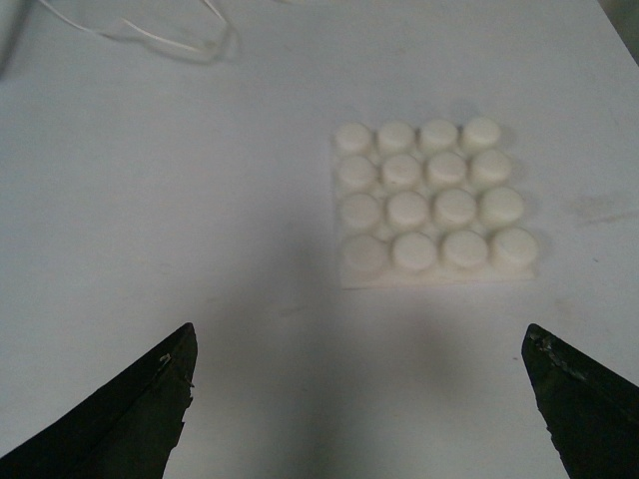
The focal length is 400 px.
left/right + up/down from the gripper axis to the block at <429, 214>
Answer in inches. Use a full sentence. To line the gripper up with the block at <429, 214> in its own frame, it should move 2.6 in right and 1.9 in down.
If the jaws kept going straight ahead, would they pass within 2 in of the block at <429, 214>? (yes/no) no
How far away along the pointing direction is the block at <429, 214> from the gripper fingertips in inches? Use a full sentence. For the fingertips to be even with the block at <429, 214>, the arm must advance 6.7 in.
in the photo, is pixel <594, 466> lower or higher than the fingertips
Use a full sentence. Pixel <594, 466> is lower in the photo.
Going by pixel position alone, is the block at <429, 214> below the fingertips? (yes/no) No.
